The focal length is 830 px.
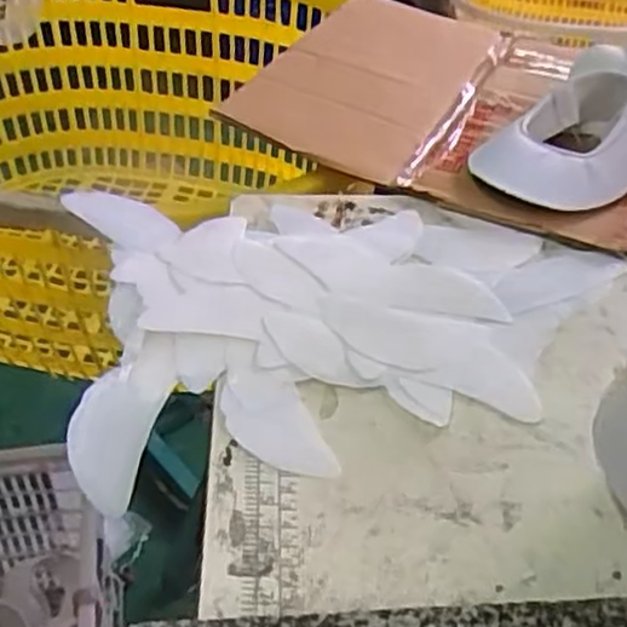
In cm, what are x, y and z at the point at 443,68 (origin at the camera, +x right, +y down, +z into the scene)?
(12.0, -22.7, 75.6)

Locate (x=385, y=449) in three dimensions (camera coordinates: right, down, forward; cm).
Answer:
(3.7, 7.1, 44.2)

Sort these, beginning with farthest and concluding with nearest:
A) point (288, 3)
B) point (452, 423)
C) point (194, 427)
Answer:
point (194, 427), point (288, 3), point (452, 423)

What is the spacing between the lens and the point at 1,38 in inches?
39.16

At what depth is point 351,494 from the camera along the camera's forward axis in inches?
16.47

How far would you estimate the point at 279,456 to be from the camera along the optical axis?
1.423 ft

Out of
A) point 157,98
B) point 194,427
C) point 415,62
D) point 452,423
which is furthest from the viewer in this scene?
point 194,427

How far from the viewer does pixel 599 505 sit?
0.420 meters

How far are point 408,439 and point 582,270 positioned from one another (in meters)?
0.196

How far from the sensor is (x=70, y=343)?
781 mm

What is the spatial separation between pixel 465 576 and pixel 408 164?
1.132 feet

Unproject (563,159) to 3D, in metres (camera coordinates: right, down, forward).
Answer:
(0.184, -0.114, 0.611)

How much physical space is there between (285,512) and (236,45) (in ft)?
2.365

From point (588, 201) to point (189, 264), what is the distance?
29.0cm

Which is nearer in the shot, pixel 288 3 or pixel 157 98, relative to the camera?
pixel 288 3

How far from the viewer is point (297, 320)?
50.1 cm

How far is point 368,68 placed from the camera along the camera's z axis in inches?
29.58

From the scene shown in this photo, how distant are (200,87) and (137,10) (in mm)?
121

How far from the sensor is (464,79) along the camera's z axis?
74.3cm

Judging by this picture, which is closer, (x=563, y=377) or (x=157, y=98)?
(x=563, y=377)

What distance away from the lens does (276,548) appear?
0.395 meters

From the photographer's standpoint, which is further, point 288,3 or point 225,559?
point 288,3

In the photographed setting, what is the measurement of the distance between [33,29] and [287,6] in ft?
1.093
